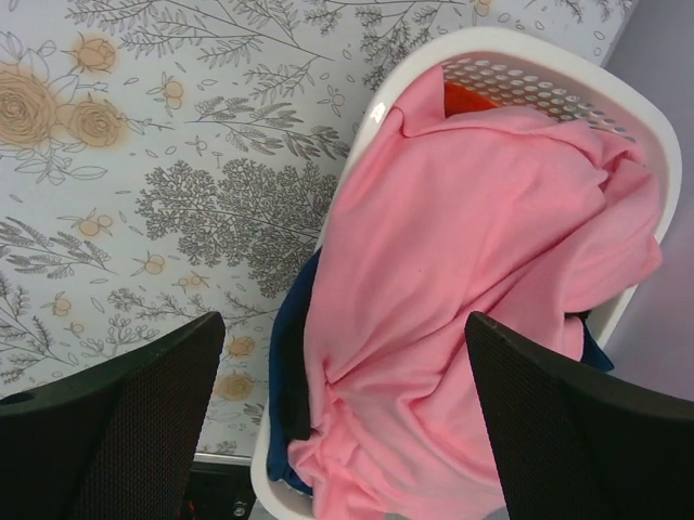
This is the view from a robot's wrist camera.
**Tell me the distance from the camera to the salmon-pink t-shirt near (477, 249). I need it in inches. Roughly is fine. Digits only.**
8

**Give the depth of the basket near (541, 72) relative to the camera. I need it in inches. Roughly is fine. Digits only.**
9

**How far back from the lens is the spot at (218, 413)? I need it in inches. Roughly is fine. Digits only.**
14

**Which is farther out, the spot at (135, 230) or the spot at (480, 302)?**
spot at (135, 230)

